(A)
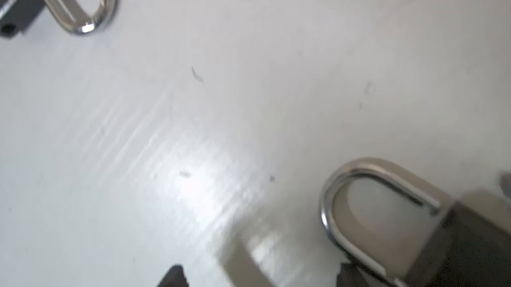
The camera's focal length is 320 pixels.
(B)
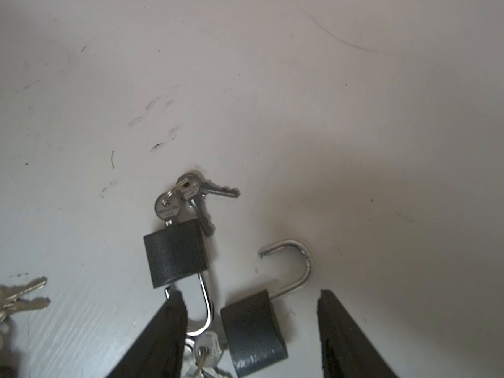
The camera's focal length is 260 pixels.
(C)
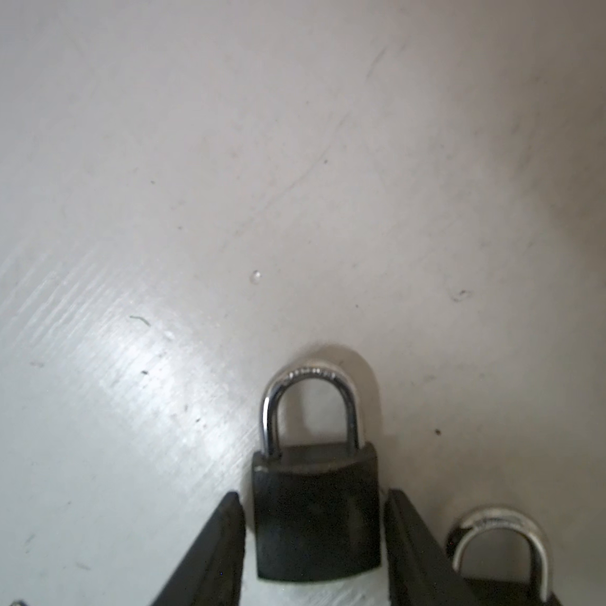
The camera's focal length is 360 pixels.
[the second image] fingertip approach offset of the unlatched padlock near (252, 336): 21 mm
